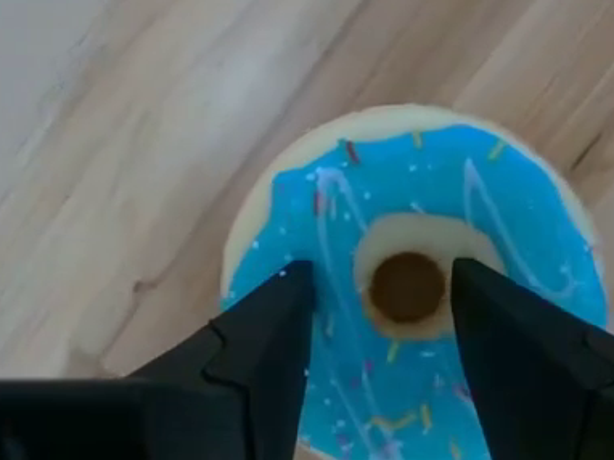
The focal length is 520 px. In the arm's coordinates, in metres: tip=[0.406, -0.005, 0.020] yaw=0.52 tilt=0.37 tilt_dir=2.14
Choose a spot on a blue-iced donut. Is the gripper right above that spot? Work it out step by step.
Blue-iced donut: at (420, 209)
Going straight down, the gripper lands at: (388, 286)
Error right in the picture ≈ 0.006 m
Error up in the picture ≈ 0.016 m
Picture right, in the arm's axes = (cos(yaw), sin(yaw)) = (cos(0.52), sin(0.52)) = (0.868, 0.497)
Picture up, in the arm's axes = (-sin(yaw), cos(yaw)) = (-0.497, 0.868)
Move = error right · picture right + error up · picture up = 0.006 · (0.868, 0.497) + 0.016 · (-0.497, 0.868) = (-0.003, 0.017) m
Target = tip + move = (0.406, -0.005) + (-0.003, 0.017) = (0.403, 0.012) m
Distance to move = √((-0.003)² + 0.017²) = 0.017 m
Lined up (within 0.02 m)? 0.017 < 0.02, so yes
